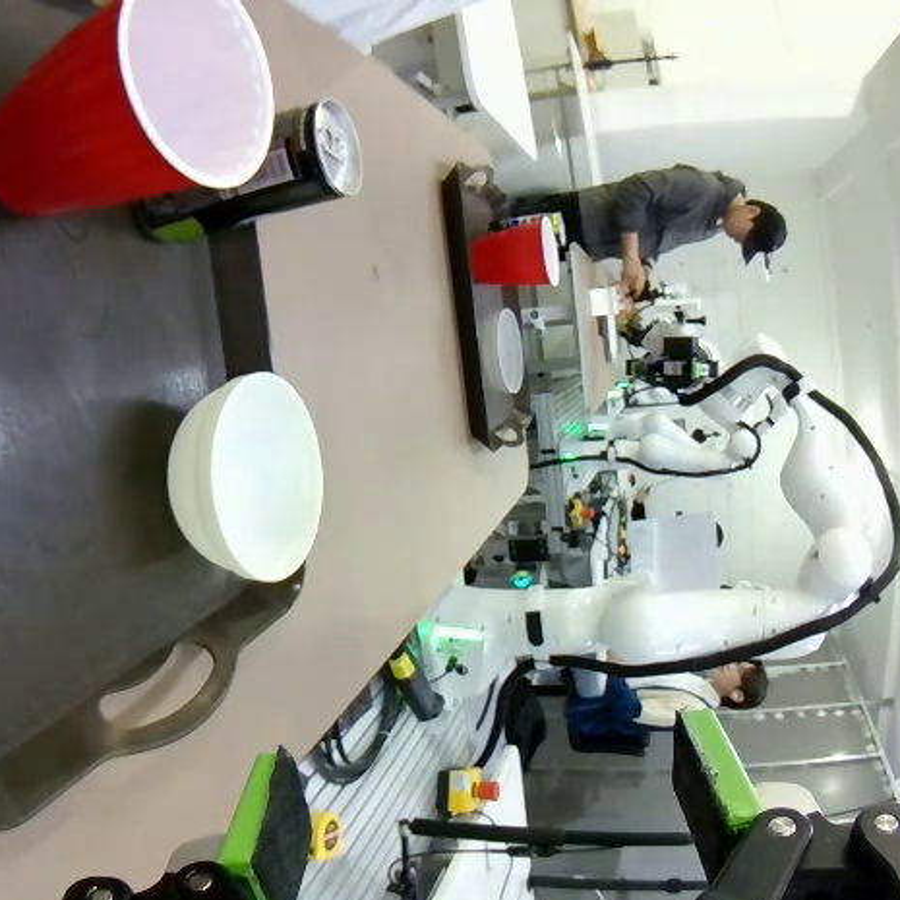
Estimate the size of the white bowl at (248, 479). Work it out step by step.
Actual span ≈ 10.3 cm
Opposite edges: (244, 376), (244, 577)
Span in the image = 577 - 376 = 201 px
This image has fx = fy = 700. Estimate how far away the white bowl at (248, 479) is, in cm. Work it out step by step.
Distance from the camera = focal length · actual span / span in the image = 700 · 10.3 / 201 = 35.9 cm
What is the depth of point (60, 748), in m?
0.273
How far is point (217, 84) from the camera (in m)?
0.250
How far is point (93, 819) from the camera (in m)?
0.306
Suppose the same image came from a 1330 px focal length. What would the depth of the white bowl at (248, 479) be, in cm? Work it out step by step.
Distance from the camera = focal length · actual span / span in the image = 1330 · 10.3 / 201 = 68.2 cm
